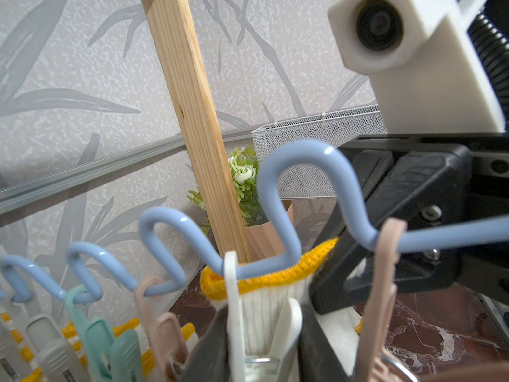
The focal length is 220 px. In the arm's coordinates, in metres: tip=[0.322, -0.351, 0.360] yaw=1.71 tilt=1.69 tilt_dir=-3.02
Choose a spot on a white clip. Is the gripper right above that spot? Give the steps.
White clip: at (257, 372)
Going straight down, the gripper lands at: (264, 318)
Offset right in the image ≈ -0.003 m
Offset up in the image ≈ -0.018 m
Image right, in the arm's axes = (cos(yaw), sin(yaw)) = (cos(1.71), sin(1.71)) = (-0.139, 0.990)
Image up, in the arm's axes = (-sin(yaw), cos(yaw)) = (-0.990, -0.139)
Move = offset right * image right + offset up * image up = -0.003 * (-0.139, 0.990) + (-0.018) * (-0.990, -0.139) = (0.018, 0.000) m
Goal = tip + move = (0.322, -0.351) + (0.018, 0.000) = (0.340, -0.351) m
Length of the move = sqrt(0.018^2 + 0.000^2) = 0.018 m
Lined up (within 0.02 m)? 0.018 < 0.02, so yes
